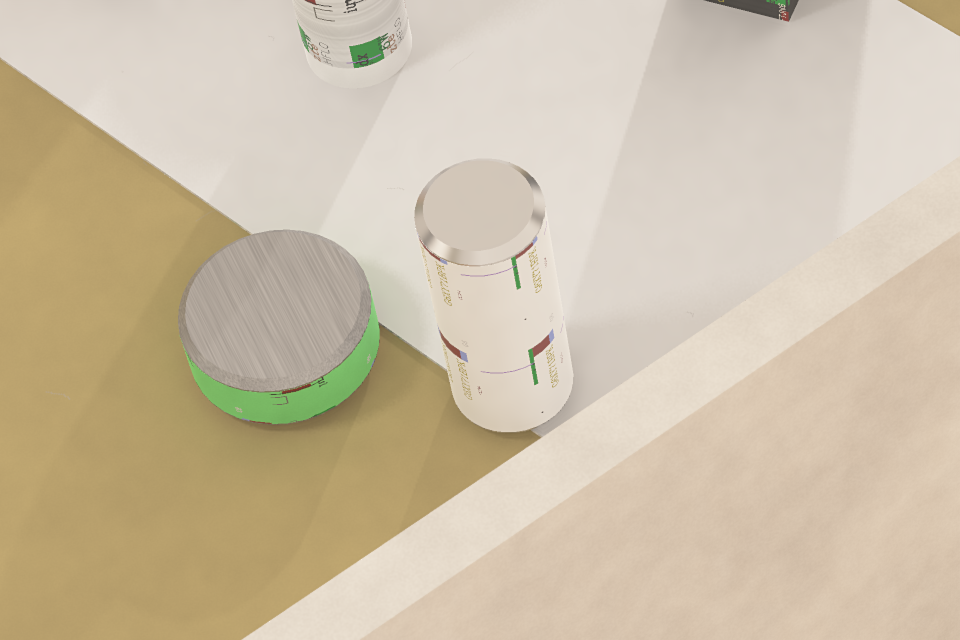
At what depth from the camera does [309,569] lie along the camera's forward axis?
1402 mm

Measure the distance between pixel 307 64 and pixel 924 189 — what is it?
0.66 meters

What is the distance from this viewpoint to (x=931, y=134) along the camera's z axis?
1.49 metres

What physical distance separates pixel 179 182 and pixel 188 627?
0.765 ft

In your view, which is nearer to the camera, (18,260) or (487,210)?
(487,210)

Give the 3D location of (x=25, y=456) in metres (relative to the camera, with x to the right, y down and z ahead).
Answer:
(-0.199, 0.060, 1.451)

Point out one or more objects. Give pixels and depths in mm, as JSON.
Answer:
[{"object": "can", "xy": [279, 327], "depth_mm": 1429}]

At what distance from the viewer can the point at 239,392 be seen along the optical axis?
1421mm

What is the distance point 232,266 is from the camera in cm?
145.0

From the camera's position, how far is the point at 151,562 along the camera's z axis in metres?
1.41

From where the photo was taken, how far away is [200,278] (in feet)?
4.75

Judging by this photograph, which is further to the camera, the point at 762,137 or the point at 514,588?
the point at 762,137

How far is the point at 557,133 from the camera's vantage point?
151.5cm

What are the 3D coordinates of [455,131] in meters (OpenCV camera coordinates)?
(-0.011, -0.087, 1.522)

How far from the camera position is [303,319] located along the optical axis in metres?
1.43

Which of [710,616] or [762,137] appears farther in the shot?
[762,137]

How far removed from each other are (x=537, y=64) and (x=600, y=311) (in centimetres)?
14.3

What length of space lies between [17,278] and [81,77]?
0.377 ft
